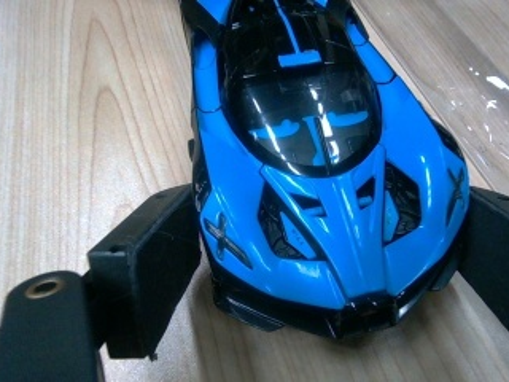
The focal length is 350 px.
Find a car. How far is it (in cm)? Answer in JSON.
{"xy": [331, 174], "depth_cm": 7.4}
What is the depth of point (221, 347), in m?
0.10
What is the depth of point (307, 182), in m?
0.07
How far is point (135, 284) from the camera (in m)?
0.06
